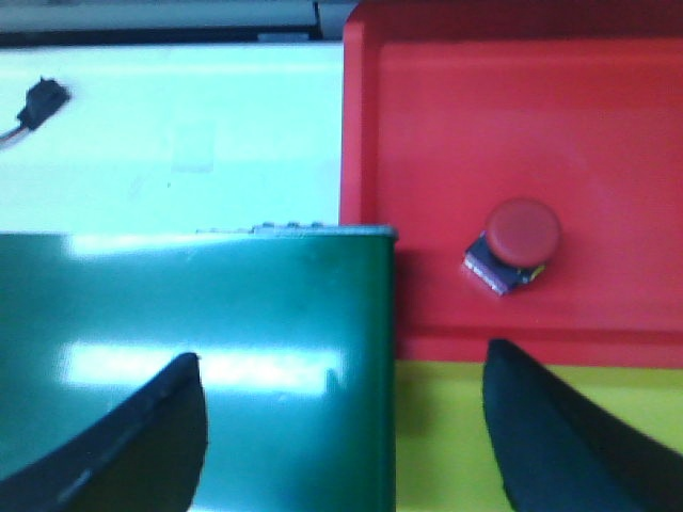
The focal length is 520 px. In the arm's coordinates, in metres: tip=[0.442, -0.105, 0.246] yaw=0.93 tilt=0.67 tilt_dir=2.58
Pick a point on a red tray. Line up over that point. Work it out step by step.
Red tray: at (480, 104)
Spot straight below the gripper: (370, 402)
Gap right in the image: about 0.083 m
Gap up in the image: about 0.203 m
Image right, in the arm's axes = (cos(yaw), sin(yaw)) = (cos(0.93), sin(0.93)) = (0.598, 0.802)
Image up, in the arm's axes = (-sin(yaw), cos(yaw)) = (-0.802, 0.598)
Move = gap right * image right + gap up * image up = 0.083 * (0.598, 0.802) + 0.203 * (-0.802, 0.598) = (-0.113, 0.188) m
Target = tip + move = (0.442, -0.105) + (-0.113, 0.188) = (0.329, 0.083) m
Distance to move = sqrt((-0.113)^2 + 0.188^2) = 0.219 m
Lined up already (within 0.02 m)? 0.219 >= 0.02, so no
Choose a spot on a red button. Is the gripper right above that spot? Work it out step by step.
Red button: at (523, 226)
Spot straight below the gripper: (370, 402)
Gap right in the image: about 0.082 m
Gap up in the image: about 0.085 m
Image right, in the arm's axes = (cos(yaw), sin(yaw)) = (cos(0.93), sin(0.93)) = (0.598, 0.802)
Image up, in the arm's axes = (-sin(yaw), cos(yaw)) = (-0.802, 0.598)
Move = gap right * image right + gap up * image up = 0.082 * (0.598, 0.802) + 0.085 * (-0.802, 0.598) = (-0.019, 0.117) m
Target = tip + move = (0.442, -0.105) + (-0.019, 0.117) = (0.423, 0.012) m
Distance to move = sqrt((-0.019)^2 + 0.117^2) = 0.119 m
Lined up (within 0.02 m)? 0.119 >= 0.02, so no
